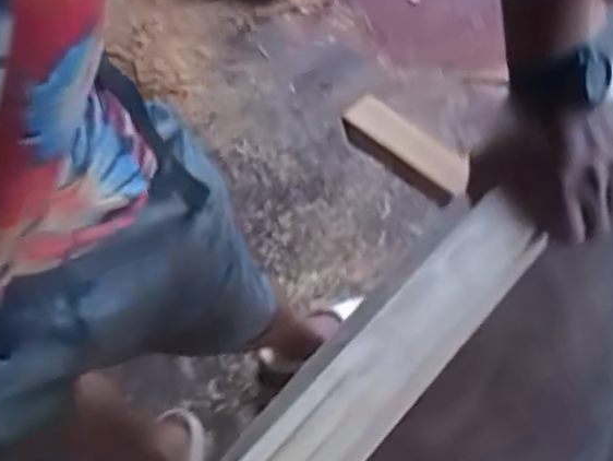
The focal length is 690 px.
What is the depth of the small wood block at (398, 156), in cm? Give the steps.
Edges: (346, 109), (465, 190)
True size ≈ 14.6 cm
Size in pixels = √((465 − 346)² + (190 − 109)²) = 144 px
Distance from the camera = focal length × true size / size in pixels = 690 × 14.6 / 144 = 70.0 cm
